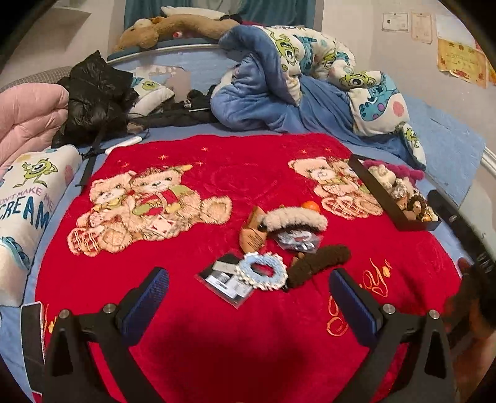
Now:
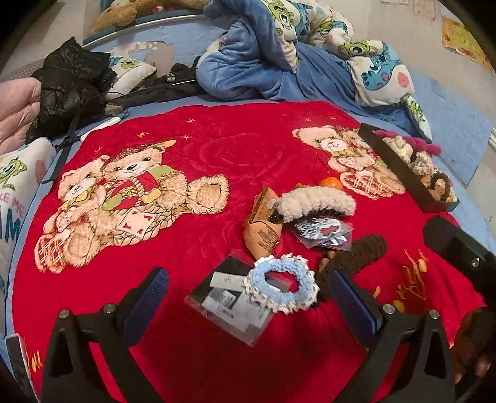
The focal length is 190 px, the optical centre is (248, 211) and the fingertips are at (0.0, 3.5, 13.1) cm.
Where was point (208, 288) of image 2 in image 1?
[211, 270]
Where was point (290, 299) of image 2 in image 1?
[266, 280]
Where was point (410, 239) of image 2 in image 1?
[376, 251]
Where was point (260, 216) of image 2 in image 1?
[251, 226]
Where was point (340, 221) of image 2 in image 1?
[312, 233]
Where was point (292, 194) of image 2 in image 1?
[274, 212]
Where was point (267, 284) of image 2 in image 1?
[251, 269]
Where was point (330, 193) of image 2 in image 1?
[304, 212]
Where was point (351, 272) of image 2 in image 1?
[316, 269]
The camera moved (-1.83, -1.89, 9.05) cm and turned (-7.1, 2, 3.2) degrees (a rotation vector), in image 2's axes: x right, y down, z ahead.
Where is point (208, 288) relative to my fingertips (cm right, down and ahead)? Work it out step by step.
Match in image 1: (211, 270)
Lens distortion: small
Without the rotation = (211, 270) rotated by (7.1, -2, -3.2) degrees = (208, 247)
Disparity in y = 247 - 288 = -41 px
Pixels from centre = 247 - 211 = 36 px
Depth = (focal length * move down - pixels from centre * move ahead) / disparity = (190 * (-1.89) - 36 * 9.05) / (-41) = (-359.1 - 325.8) / (-41) = -684.9 / (-41) = 16.7 cm
Right of the camera: about -3.8 cm
Down from the camera: about 7.3 cm
Offset = (right, down, depth) - fingertips = (-3.8, 7.3, 16.7) - (0.0, 3.5, 13.1) = (-3.8, 3.8, 3.6) cm
Is that point where the fingertips would close? no
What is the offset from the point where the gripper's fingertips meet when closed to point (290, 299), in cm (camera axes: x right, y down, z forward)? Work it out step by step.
Match in image 1: (266, 280)
Lens distortion: too large to triangulate
Depth by eye: about 15.1 cm
Right of the camera: about 3.7 cm
Down from the camera: about 7.7 cm
Offset = (right, down, depth) - fingertips = (3.7, 7.7, 15.1) - (0.0, 3.5, 13.1) = (3.7, 4.2, 2.0) cm
Is that point where the fingertips would close? no
